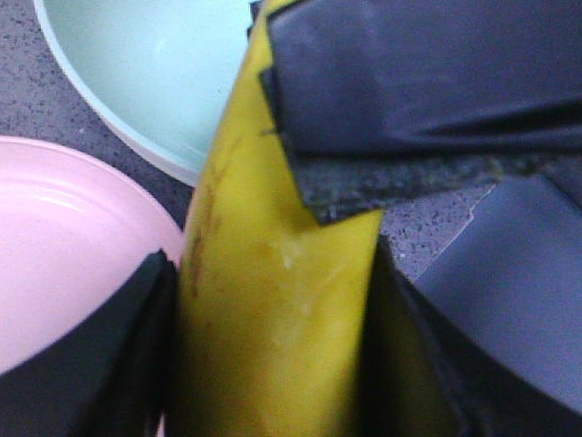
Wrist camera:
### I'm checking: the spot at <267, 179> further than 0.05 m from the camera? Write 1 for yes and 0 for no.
1

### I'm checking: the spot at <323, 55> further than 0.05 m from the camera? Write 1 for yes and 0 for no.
1

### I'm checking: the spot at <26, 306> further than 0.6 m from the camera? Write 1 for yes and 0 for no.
0

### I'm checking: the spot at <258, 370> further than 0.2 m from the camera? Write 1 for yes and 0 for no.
0

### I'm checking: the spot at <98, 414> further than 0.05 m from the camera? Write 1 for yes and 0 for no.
1

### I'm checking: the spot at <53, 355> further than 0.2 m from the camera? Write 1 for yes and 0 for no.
0

